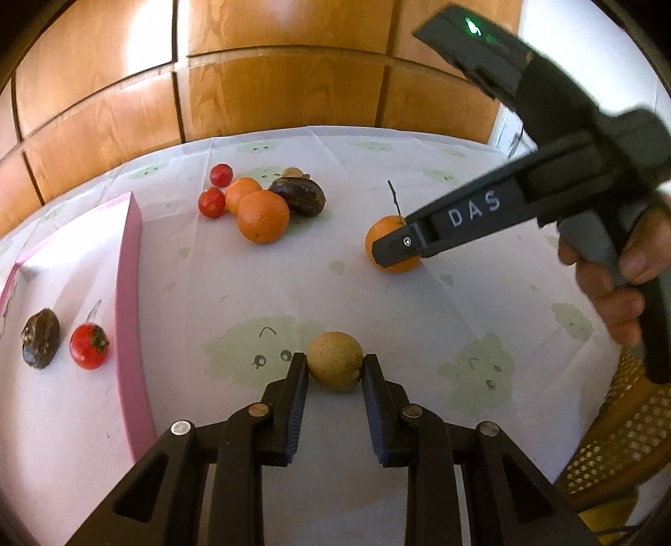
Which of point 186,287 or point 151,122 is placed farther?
point 151,122

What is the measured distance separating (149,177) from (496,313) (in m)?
0.416

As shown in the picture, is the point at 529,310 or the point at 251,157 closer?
the point at 529,310

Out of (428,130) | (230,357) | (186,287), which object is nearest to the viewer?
(230,357)

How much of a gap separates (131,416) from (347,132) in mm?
474

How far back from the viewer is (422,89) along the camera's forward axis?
40.3 centimetres

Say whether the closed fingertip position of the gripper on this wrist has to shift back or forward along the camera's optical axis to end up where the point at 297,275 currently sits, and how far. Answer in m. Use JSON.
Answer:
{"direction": "forward", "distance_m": 0.040}

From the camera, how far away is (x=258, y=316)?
0.147m

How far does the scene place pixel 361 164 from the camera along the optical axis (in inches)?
11.88

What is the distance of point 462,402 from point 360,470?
0.068 meters

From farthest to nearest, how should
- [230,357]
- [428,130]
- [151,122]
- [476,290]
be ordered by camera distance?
[428,130] > [151,122] > [476,290] > [230,357]

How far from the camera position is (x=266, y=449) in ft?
0.201

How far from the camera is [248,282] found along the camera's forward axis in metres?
0.163

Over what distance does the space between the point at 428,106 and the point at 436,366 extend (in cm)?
57.4

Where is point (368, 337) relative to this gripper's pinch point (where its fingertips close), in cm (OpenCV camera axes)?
(2.1, -0.9, 1.5)

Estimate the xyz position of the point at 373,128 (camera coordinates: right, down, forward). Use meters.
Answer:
(0.078, -0.322, 0.428)

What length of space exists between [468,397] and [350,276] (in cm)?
10.9

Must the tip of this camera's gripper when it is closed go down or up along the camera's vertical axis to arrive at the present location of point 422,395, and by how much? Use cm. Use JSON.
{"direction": "down", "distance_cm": 2.0}

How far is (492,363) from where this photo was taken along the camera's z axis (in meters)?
0.138

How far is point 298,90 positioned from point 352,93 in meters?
0.106

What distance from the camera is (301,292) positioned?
16.2 cm

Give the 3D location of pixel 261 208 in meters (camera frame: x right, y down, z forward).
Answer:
(-0.050, -0.058, 0.167)

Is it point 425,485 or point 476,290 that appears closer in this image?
point 425,485

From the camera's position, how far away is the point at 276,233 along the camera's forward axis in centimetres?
17.7

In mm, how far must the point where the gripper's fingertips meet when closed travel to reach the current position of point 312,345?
22

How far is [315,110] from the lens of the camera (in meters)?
0.396

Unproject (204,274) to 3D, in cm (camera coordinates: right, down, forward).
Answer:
(-8.9, -1.3, 16.3)
